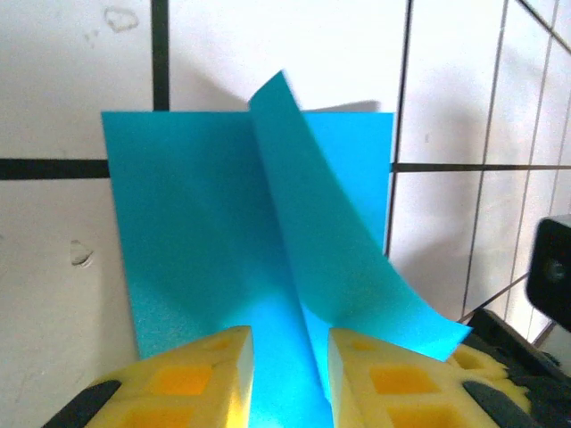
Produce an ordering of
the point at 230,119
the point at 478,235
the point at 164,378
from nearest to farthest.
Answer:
the point at 164,378 → the point at 230,119 → the point at 478,235

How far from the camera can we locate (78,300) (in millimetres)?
74

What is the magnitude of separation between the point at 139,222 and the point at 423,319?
7.5 centimetres

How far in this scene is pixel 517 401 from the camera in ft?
0.40

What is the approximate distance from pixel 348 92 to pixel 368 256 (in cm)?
6.4

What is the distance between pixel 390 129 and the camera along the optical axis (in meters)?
0.14

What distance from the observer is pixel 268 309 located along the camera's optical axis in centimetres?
10.8

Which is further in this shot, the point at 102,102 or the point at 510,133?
the point at 510,133

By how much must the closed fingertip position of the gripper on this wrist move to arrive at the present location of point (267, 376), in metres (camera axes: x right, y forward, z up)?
(-0.007, 0.019, -0.017)

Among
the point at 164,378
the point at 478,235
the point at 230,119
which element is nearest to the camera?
the point at 164,378

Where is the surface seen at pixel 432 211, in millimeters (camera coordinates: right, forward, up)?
(75, 177, 2)

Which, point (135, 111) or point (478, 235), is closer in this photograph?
point (135, 111)

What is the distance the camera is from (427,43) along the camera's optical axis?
150 millimetres

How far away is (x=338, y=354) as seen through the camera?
3.03 inches

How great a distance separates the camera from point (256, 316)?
106 millimetres

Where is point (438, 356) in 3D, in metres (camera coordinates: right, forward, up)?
(0.046, 0.104, -0.042)

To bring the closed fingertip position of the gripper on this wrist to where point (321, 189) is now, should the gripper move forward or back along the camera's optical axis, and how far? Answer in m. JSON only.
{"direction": "back", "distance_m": 0.017}

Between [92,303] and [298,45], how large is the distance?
3.43 inches

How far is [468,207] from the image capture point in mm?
209

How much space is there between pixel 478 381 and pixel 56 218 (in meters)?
0.09

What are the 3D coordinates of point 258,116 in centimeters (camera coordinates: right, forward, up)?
(-0.6, 7.8, 2.2)

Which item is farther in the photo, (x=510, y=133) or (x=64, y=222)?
(x=510, y=133)

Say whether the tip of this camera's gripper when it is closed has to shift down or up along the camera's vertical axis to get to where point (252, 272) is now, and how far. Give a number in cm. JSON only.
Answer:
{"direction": "up", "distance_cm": 1.8}

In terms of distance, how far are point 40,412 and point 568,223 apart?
0.18m

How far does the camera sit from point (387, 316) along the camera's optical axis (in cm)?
9.1

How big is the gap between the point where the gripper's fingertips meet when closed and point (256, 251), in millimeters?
27
